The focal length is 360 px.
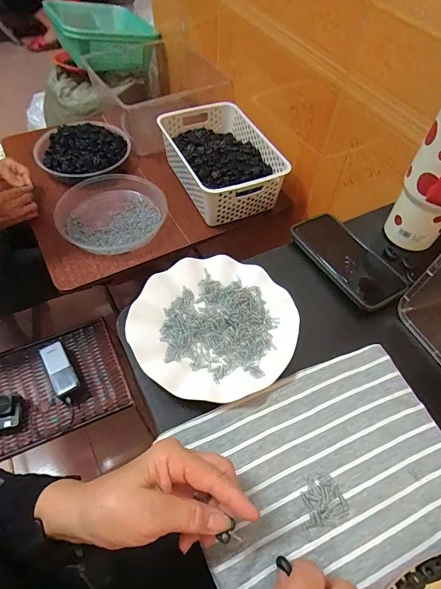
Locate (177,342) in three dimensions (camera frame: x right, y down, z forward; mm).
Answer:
(-49, 55, 402)

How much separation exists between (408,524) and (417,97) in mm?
553

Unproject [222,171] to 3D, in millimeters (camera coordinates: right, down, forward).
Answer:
(3, -269, 803)

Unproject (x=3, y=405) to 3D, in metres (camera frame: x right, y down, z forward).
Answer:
(-0.449, 0.231, 0.741)

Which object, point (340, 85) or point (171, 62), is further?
point (171, 62)

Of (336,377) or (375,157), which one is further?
(375,157)

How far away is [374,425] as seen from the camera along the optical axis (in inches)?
14.36

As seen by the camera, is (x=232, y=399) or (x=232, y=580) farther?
(x=232, y=399)

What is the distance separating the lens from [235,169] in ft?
2.66

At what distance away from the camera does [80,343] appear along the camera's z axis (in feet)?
2.85

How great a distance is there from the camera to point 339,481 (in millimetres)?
331

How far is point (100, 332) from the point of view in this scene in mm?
884

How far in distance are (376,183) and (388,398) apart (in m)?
0.42

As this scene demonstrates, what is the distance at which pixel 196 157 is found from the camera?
813mm

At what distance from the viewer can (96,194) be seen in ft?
2.84

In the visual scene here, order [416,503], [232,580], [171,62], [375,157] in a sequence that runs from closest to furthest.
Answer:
[232,580] < [416,503] < [375,157] < [171,62]

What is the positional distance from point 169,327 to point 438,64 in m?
0.50

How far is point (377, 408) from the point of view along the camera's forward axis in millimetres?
375

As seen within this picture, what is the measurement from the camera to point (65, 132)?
37.48 inches

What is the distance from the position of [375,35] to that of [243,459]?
0.62 metres

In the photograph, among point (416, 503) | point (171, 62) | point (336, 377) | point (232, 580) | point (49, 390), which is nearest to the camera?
point (232, 580)

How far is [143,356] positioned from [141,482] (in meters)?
0.15

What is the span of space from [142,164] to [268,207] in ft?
1.21
